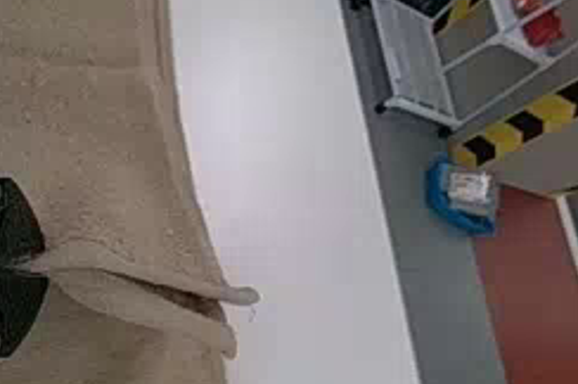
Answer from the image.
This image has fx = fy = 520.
<question>Scanning sideways across the image, starting from which edge, left or right, would the blue container seen at <441, 205> turn up later?</question>
<answer>left</answer>
<question>Gust hitting the blue container seen at <441, 205> on its outward-facing side: would it move right or left in the photo?</question>
<answer>left</answer>
